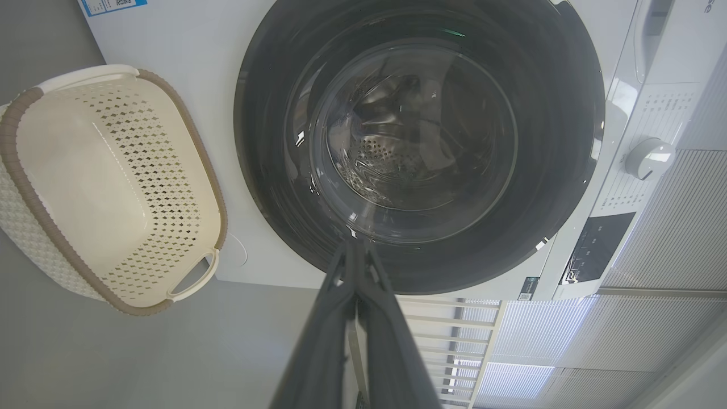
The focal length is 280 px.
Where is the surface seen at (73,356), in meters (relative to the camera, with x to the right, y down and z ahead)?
(-0.382, 0.206, 0.340)

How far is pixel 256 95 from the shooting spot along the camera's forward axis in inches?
13.17

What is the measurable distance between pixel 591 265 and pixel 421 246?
28.1cm

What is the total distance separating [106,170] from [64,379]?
0.286m

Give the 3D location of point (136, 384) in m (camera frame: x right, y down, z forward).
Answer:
(-0.365, 0.297, 0.425)

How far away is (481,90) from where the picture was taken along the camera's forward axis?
0.335 metres

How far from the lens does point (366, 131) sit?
15.78 inches

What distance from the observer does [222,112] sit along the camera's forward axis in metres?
0.389

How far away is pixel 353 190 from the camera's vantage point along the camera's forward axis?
445 mm

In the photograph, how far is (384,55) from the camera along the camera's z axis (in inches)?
13.16

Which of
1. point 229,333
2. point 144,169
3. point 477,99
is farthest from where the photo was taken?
point 229,333

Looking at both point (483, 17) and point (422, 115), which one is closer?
point (483, 17)

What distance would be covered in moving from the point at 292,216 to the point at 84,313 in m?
0.309

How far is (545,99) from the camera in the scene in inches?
11.52

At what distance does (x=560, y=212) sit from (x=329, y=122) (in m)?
0.327

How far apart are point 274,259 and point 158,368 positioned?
0.874 ft

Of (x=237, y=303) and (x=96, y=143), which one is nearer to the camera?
(x=96, y=143)

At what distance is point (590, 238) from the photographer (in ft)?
1.345

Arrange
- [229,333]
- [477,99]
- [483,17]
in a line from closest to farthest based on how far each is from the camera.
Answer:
[483,17] < [477,99] < [229,333]

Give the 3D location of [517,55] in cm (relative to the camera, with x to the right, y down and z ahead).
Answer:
(15.7, -14.7, 27.6)

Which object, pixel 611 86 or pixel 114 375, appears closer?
pixel 611 86

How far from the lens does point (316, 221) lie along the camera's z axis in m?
0.430

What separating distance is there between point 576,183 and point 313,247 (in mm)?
365
